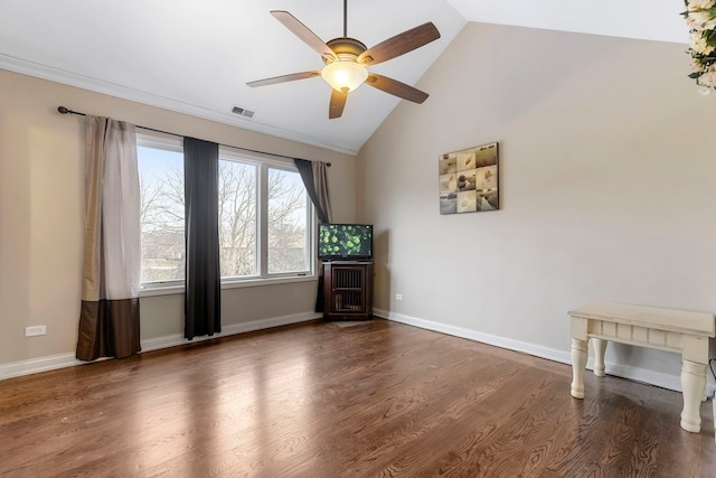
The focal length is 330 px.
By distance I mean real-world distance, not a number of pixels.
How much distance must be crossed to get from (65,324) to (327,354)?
2593mm

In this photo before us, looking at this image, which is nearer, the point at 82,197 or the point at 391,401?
the point at 391,401

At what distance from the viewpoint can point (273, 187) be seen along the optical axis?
4.82 metres

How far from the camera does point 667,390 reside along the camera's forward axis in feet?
8.73

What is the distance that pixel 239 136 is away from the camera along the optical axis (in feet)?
14.5

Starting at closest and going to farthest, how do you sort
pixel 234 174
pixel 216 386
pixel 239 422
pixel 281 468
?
pixel 281 468
pixel 239 422
pixel 216 386
pixel 234 174

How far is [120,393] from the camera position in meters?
2.61

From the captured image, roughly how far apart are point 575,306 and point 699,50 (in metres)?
2.54

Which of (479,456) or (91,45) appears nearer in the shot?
(479,456)

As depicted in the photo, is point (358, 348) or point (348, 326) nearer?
point (358, 348)

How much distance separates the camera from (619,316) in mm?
2385

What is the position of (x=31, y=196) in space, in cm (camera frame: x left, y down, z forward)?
(303, -40, 303)

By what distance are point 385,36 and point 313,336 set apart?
12.2ft

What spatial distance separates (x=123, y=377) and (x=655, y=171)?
4.95 m

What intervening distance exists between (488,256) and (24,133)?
485 cm

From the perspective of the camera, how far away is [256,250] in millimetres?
4645

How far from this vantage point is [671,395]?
2564mm

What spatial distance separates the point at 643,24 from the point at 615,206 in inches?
57.5

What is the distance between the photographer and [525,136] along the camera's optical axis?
3561 mm

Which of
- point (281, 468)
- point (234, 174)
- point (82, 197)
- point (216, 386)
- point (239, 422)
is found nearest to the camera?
point (281, 468)

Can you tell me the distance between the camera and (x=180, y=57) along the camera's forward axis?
338 centimetres

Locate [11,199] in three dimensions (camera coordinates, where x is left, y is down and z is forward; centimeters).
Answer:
(312, -35, 294)

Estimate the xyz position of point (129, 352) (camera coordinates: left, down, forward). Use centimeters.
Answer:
(240, 118, 342)
